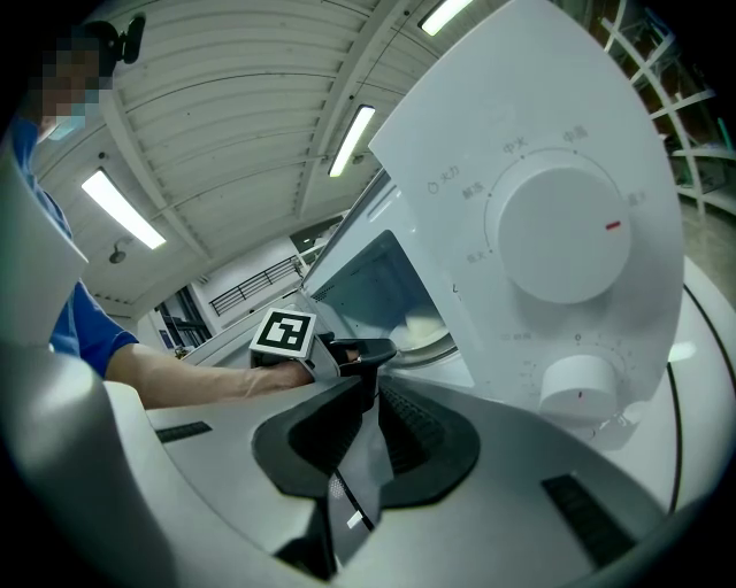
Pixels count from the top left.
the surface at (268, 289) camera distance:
5.94 meters.
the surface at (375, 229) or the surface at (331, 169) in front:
The surface at (375, 229).
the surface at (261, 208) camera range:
2.49 meters.
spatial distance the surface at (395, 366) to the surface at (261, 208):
3.29 meters.
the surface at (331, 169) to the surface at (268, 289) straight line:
5.27 meters.
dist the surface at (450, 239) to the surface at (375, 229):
0.08 meters.
